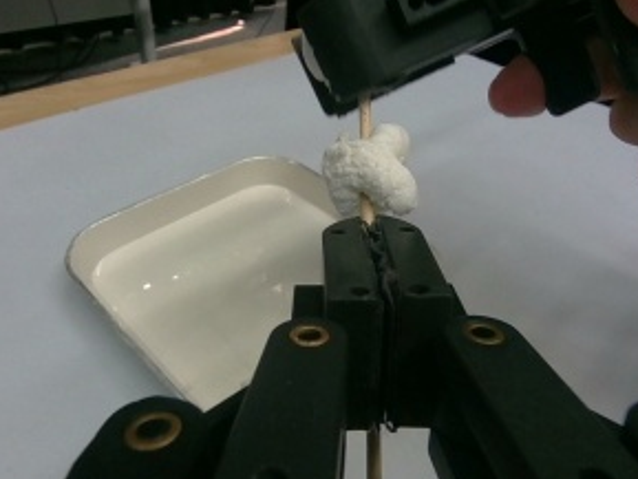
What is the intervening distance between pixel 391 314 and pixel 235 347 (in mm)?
154

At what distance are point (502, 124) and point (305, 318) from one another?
1.301ft

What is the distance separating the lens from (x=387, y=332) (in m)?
0.08

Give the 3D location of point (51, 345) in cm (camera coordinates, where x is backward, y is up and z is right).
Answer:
(-21.5, -4.8, -12.0)

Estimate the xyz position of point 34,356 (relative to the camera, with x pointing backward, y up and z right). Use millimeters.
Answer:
(-210, -51, -125)

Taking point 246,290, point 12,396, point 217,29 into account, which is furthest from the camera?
point 217,29

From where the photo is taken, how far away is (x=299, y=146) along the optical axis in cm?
36.1

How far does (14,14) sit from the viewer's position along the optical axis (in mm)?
1446

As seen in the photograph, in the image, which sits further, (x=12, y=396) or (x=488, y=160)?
(x=488, y=160)

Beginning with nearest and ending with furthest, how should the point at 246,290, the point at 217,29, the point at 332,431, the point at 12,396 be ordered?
1. the point at 332,431
2. the point at 12,396
3. the point at 246,290
4. the point at 217,29

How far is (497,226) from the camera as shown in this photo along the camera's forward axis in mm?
310

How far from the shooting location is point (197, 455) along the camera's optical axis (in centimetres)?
5.5

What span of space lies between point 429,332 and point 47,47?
2.20 meters

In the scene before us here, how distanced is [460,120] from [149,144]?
10.16 inches

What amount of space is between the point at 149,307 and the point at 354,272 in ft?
0.57

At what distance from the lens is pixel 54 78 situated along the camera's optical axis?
1.73 m

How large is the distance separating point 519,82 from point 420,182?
184mm

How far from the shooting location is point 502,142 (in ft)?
1.30

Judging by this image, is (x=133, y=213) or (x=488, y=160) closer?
(x=133, y=213)

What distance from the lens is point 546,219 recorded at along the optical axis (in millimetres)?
320

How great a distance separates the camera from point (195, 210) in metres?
0.29

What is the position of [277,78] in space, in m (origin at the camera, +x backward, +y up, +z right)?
(-0.448, 0.150, -0.039)
